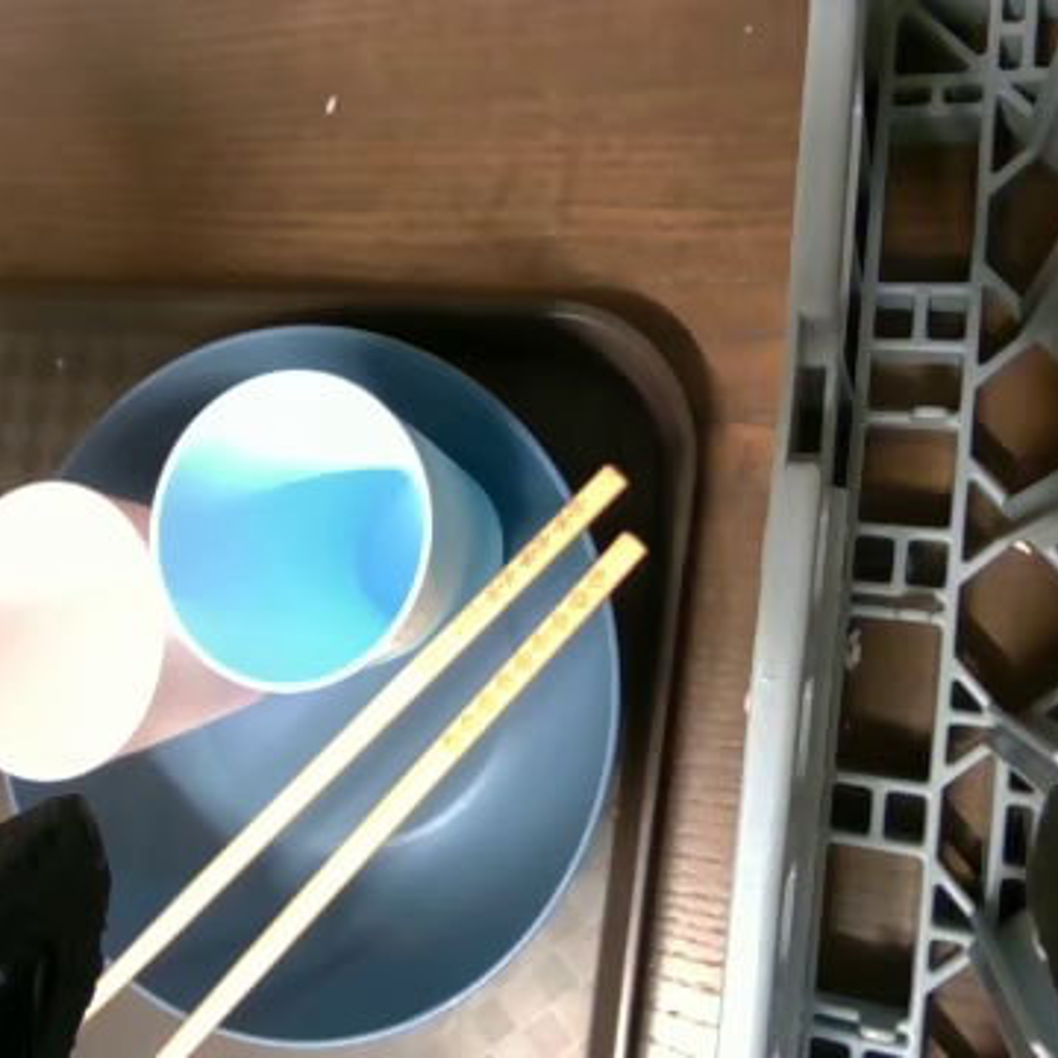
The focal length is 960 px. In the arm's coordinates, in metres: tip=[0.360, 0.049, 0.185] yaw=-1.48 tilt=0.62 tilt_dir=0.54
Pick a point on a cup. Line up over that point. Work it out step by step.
Cup: at (324, 527)
Going straight down, the gripper lands at: (747, 723)
Offset right in the picture ≈ -0.120 m
Offset up in the picture ≈ 0.058 m
Picture right, in the arm's axes = (cos(yaw), sin(yaw)) = (cos(-1.48), sin(-1.48)) = (0.091, -0.996)
Picture up, in the arm's axes = (-sin(yaw), cos(yaw)) = (0.996, 0.091)
Move = offset right × picture right + offset up × picture up = -0.120 × (0.091, -0.996) + 0.058 × (0.996, 0.091) = (0.047, 0.125) m
Goal = tip + move = (0.360, 0.049) + (0.047, 0.125) = (0.407, 0.174) m
Length of the move = √(0.047² + 0.125²) = 0.134 m
Lined up already (within 0.02 m)? 0.134 ≥ 0.02, so no
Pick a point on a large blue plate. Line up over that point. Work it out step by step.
Large blue plate: at (433, 915)
Going straight down, the gripper lands at: (747, 723)
Offset right in the picture ≈ -0.092 m
Offset up in the picture ≈ -0.057 m
Picture right, in the arm's axes = (cos(yaw), sin(yaw)) = (cos(-1.48), sin(-1.48)) = (0.091, -0.996)
Picture up, in the arm's axes = (-sin(yaw), cos(yaw)) = (0.996, 0.091)
Move = offset right × picture right + offset up × picture up = -0.092 × (0.091, -0.996) + (-0.057) × (0.996, 0.091) = (-0.065, 0.086) m
Goal = tip + move = (0.360, 0.049) + (-0.065, 0.086) = (0.295, 0.135) m
Length of the move = √((-0.065)² + 0.086²) = 0.108 m
Lined up already (within 0.02 m)? 0.108 ≥ 0.02, so no
